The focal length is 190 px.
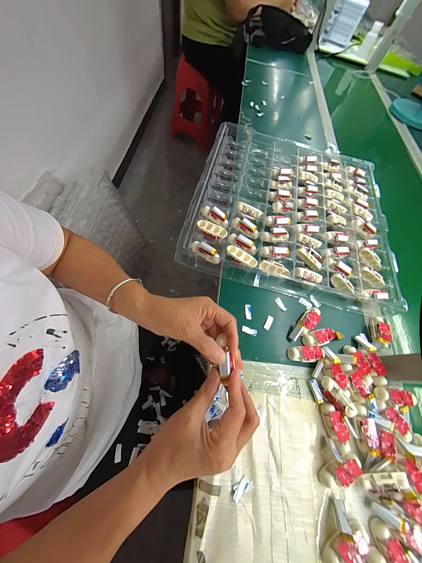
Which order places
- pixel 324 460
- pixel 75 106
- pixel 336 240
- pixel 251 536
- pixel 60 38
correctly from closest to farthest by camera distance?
1. pixel 251 536
2. pixel 324 460
3. pixel 336 240
4. pixel 60 38
5. pixel 75 106

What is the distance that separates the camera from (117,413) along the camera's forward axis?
13.12 inches

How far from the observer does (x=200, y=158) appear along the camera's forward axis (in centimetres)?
169.1

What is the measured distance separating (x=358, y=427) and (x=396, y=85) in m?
1.682

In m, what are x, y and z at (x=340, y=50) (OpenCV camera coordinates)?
(0.678, -1.205, 1.003)

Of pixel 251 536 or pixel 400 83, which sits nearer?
pixel 251 536

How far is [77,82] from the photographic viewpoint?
1.128 m

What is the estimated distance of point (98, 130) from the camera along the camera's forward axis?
4.062 feet

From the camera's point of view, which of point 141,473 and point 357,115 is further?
point 357,115

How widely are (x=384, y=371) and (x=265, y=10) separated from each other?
1.504 m

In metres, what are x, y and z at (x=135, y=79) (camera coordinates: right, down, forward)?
(-0.455, -1.222, 1.162)

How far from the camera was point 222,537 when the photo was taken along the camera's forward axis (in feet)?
0.756

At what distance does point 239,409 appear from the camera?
0.206 m

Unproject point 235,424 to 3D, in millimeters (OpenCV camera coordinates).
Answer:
(25, 147, 198)

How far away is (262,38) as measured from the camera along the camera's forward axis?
91.8cm

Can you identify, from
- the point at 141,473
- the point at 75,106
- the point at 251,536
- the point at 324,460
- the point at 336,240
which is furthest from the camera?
the point at 75,106

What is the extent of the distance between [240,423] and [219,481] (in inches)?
4.93

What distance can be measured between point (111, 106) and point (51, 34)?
0.335m

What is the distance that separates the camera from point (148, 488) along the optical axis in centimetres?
19.3

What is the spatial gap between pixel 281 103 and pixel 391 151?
22.72 inches

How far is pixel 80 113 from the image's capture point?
3.882 feet

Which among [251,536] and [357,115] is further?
[357,115]

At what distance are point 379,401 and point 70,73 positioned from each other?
6.277 ft
